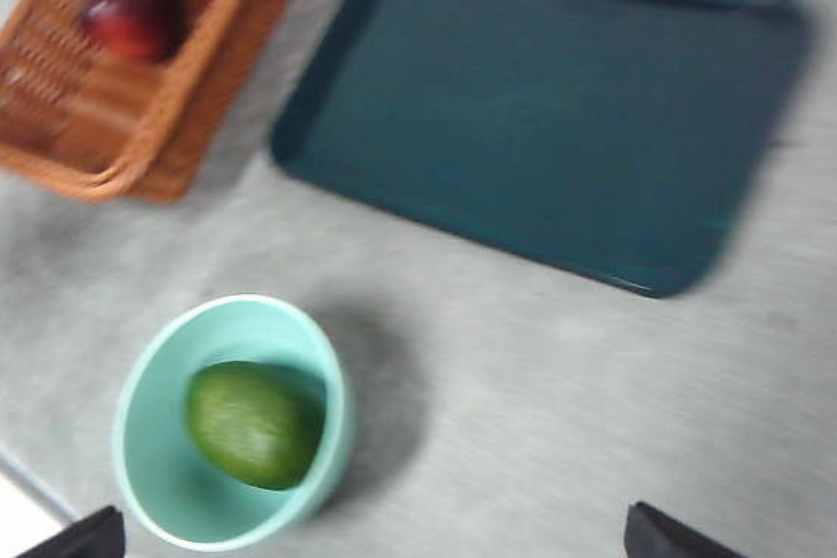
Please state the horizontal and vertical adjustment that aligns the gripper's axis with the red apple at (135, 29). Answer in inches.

Left by 5.9 in; up by 4.4 in

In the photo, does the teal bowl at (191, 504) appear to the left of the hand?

Yes

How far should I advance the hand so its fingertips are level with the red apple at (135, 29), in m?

Approx. 0.376 m

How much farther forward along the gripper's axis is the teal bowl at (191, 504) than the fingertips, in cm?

Approx. 17.9 cm

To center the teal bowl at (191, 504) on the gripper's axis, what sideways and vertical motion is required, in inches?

Left by 3.5 in; down by 4.4 in

